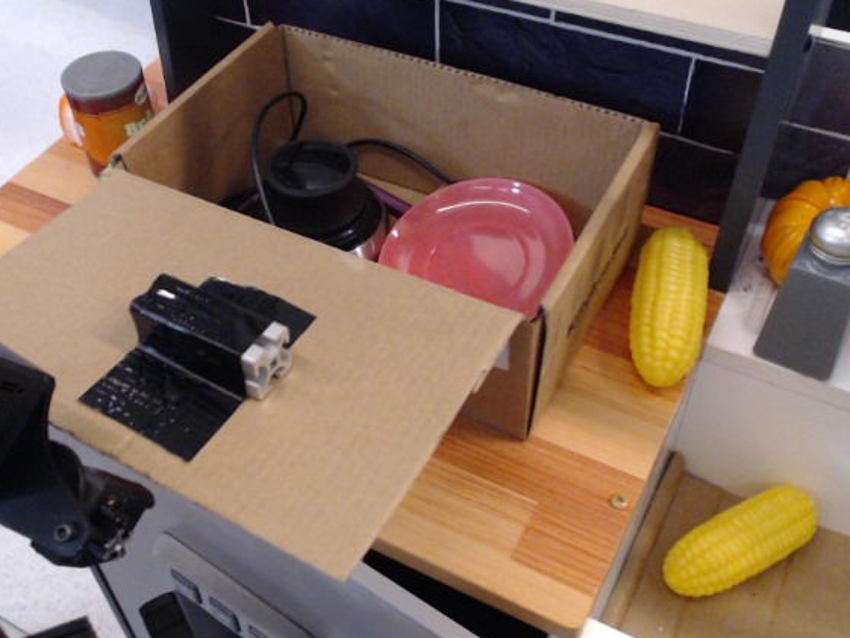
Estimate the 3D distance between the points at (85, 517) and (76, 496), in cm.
0.7
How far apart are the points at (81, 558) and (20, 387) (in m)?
0.06
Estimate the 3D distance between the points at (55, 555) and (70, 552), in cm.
0.5
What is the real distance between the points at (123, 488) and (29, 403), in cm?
4.2
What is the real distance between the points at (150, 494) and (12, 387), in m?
0.07
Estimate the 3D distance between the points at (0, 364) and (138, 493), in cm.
7.3
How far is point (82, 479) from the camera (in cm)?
28.9
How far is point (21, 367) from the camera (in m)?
0.27
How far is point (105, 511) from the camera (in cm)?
29.4
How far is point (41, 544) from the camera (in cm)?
28.6
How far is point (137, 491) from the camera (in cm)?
31.2
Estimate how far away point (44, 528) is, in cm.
27.1
